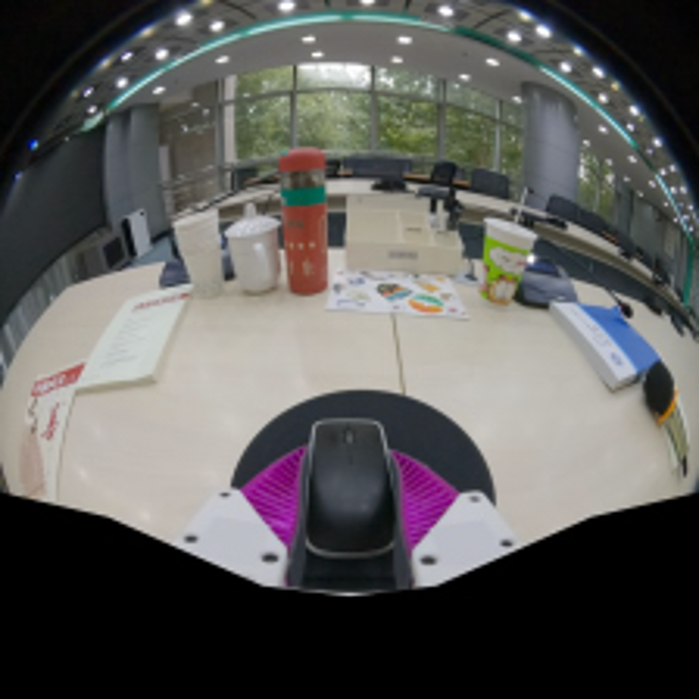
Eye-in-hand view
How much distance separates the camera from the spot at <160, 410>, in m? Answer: The spot at <160, 410> sits about 0.239m away.
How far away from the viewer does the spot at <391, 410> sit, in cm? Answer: It's 24.8cm away.
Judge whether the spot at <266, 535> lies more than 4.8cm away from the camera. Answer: Yes
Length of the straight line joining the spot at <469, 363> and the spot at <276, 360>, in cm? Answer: Estimated: 22.7cm.
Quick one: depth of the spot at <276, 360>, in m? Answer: I'd estimate 0.305m.
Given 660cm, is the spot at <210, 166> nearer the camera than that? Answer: Yes
